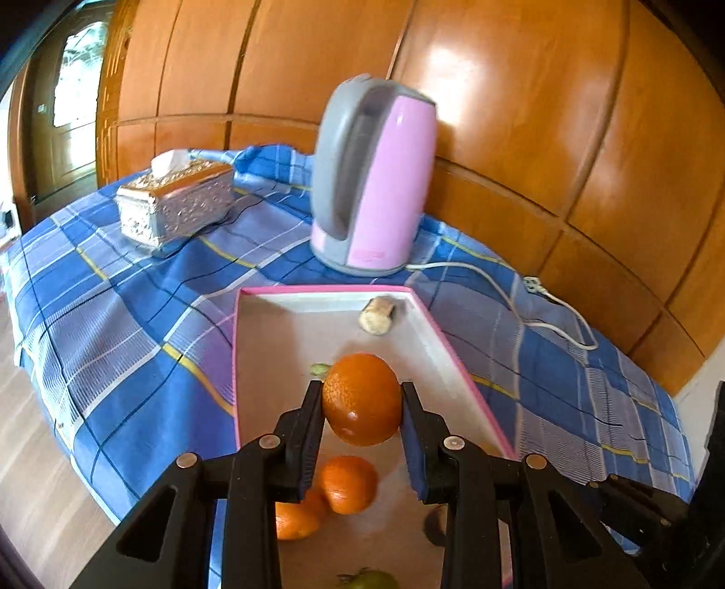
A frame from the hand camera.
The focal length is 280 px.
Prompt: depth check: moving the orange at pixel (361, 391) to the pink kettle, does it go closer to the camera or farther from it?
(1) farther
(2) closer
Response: 1

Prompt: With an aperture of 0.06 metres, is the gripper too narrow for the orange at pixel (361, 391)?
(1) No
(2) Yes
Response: 1

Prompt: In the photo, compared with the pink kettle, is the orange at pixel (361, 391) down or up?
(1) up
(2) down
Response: 2

